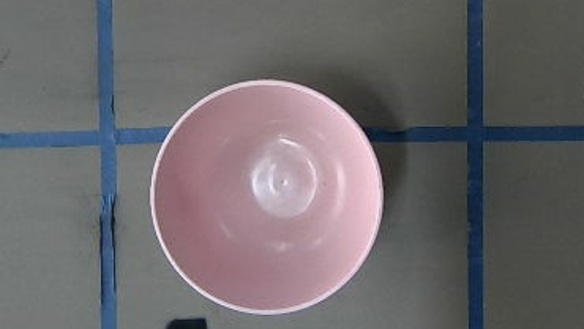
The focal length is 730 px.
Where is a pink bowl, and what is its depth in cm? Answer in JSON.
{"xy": [265, 173], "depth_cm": 46.7}
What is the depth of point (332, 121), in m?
0.433
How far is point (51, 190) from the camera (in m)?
0.483
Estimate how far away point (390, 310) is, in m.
0.473
